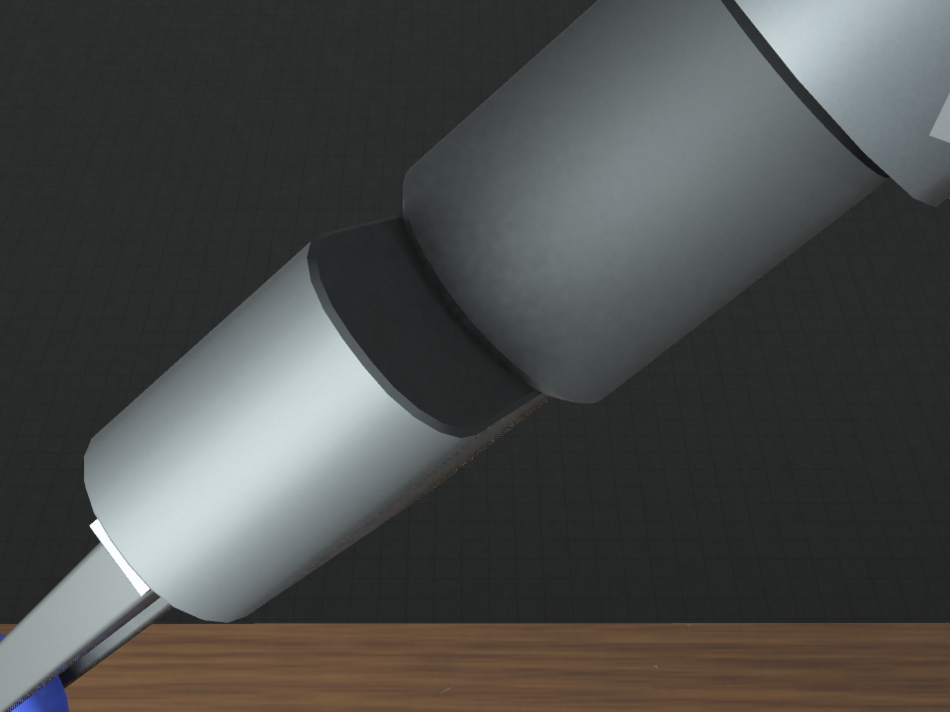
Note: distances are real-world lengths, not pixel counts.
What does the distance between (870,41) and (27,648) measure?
196mm

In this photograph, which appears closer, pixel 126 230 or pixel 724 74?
pixel 724 74

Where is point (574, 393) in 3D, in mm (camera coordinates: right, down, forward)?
(18, 7, 296)

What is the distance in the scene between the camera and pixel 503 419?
11.35 inches

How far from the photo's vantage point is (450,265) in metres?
0.285

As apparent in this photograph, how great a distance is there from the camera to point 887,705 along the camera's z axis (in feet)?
2.806

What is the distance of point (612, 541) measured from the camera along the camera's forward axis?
7.328 feet

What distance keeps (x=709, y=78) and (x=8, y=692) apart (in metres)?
0.184

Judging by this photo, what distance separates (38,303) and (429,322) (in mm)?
2493

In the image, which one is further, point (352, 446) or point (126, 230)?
point (126, 230)

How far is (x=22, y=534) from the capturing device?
2.240m

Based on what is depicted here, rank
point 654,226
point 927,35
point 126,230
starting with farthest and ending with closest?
point 126,230 > point 654,226 > point 927,35

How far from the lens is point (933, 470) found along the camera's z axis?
235.2 centimetres

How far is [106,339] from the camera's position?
259.0 cm

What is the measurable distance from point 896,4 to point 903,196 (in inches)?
110.09

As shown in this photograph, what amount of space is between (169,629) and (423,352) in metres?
0.664

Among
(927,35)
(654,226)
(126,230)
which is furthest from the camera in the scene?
(126,230)

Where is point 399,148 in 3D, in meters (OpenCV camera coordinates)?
(-0.143, -0.391, 3.063)

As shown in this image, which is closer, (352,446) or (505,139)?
(352,446)

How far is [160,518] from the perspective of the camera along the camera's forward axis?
0.270 m

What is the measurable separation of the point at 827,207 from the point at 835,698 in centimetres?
63.1

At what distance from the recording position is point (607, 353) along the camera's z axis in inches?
11.41

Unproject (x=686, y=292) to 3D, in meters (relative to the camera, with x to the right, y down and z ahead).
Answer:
(0.037, -0.011, 0.283)
